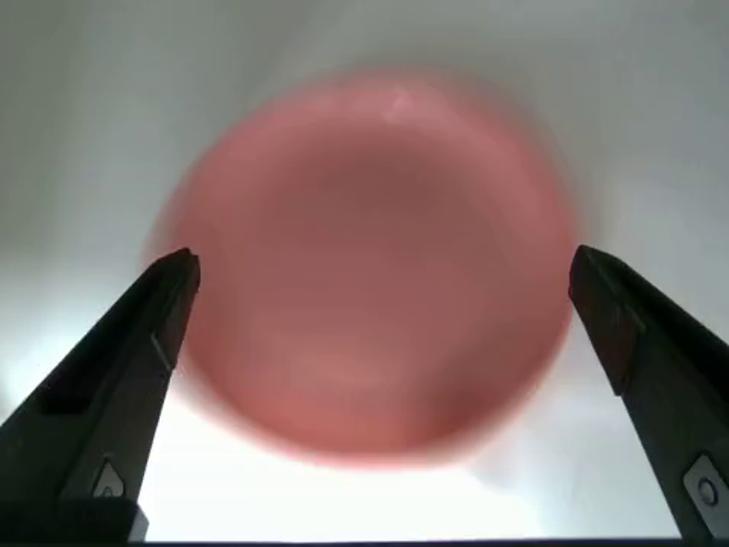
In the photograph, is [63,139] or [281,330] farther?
[63,139]

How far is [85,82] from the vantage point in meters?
0.276

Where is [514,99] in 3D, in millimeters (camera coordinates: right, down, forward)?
(62, -73, 208)

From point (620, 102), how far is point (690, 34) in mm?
40

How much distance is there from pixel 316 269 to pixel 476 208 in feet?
0.218

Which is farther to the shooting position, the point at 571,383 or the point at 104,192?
the point at 104,192

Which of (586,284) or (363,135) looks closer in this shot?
(586,284)

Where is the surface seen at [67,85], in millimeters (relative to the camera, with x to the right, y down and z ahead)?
(-170, -107, 276)

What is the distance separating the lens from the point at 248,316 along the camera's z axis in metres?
0.204

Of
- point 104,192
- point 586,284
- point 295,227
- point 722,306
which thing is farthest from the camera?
point 104,192

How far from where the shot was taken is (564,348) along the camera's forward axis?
172 mm

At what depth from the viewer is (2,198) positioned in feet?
0.851

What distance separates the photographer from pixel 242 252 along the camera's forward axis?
20.9 cm

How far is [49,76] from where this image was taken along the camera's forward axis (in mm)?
277

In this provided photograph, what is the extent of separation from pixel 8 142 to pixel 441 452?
280 mm

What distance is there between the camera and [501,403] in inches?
6.73

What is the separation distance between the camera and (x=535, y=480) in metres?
0.162

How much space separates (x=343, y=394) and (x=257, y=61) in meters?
0.181

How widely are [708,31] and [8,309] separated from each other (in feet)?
1.107

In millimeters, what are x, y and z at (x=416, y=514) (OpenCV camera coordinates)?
(18, 83, 168)

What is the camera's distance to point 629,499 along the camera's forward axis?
15.3 cm

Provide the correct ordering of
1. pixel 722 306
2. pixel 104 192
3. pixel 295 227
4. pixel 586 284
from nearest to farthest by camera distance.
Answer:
pixel 586 284, pixel 722 306, pixel 295 227, pixel 104 192

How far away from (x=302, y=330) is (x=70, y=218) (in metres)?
0.151
